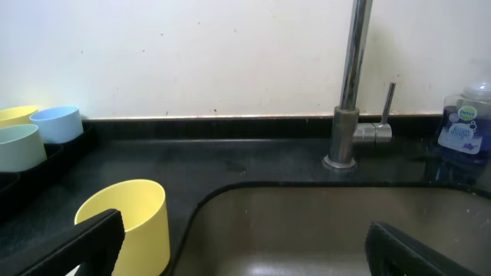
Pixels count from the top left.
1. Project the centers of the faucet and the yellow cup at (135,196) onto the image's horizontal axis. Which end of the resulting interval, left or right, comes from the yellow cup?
left
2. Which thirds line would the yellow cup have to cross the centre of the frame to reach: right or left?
right
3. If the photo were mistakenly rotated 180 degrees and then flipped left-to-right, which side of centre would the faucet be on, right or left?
right
